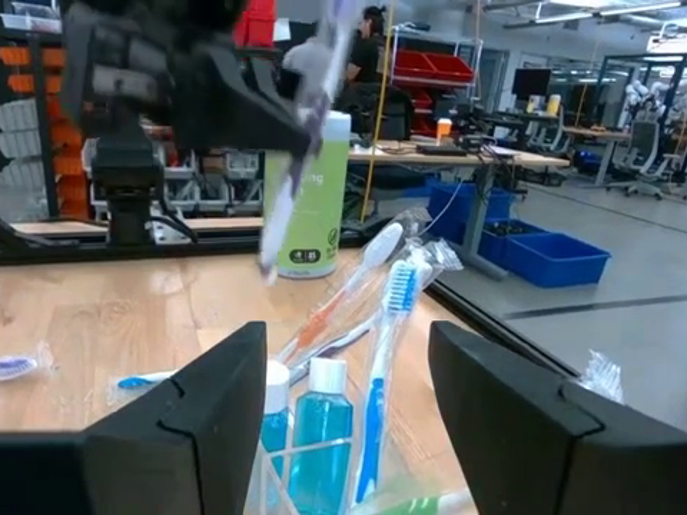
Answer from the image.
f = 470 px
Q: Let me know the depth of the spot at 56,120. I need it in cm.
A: Around 222.4 cm.
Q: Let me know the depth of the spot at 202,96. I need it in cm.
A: Around 25.1 cm.
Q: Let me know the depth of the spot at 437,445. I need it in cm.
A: Around 35.7 cm.
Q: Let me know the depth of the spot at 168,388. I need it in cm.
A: Around 6.9 cm.
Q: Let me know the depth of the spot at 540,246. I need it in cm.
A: Around 314.3 cm.
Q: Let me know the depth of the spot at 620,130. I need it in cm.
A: Around 553.8 cm.
